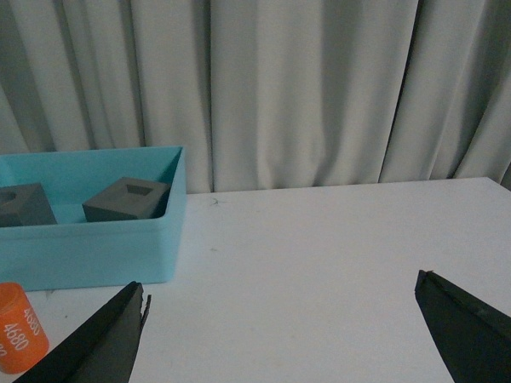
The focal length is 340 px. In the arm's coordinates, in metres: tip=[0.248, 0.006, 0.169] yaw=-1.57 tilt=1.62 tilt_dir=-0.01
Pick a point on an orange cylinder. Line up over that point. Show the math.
Orange cylinder: at (8, 327)
Where the gripper would land: below the picture
Offset right in the picture ≈ -0.226 m
Offset up in the picture ≈ 0.145 m
Picture right, in the arm's axes = (cos(yaw), sin(yaw)) = (cos(-1.57), sin(-1.57)) = (0.001, -1.000)
Picture up, in the arm's axes = (-sin(yaw), cos(yaw)) = (1.000, 0.001)
Move = offset right × picture right + offset up × picture up = -0.226 × (0.001, -1.000) + 0.145 × (1.000, 0.001) = (0.145, 0.226) m
Target = tip + move = (0.248, 0.006) + (0.145, 0.226) = (0.393, 0.232) m
Distance to move = √(0.145² + 0.226²) = 0.269 m
Lined up before the move (within 0.02 m)? 0.269 ≥ 0.02, so no
